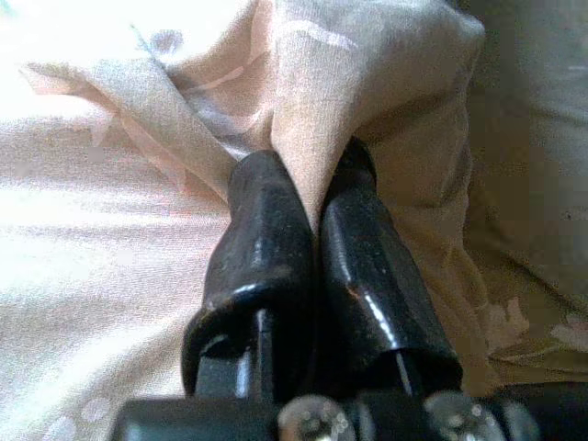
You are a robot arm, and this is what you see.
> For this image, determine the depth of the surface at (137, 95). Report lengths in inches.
That's 3.4 inches.
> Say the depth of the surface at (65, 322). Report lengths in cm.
About 8.6 centimeters from the camera.
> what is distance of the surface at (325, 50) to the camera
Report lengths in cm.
Approximately 6.9 centimeters.
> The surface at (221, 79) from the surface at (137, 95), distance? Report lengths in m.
The distance is about 0.021 meters.
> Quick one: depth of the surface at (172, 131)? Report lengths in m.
Around 0.089 meters.
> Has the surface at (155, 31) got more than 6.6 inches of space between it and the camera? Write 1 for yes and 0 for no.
0
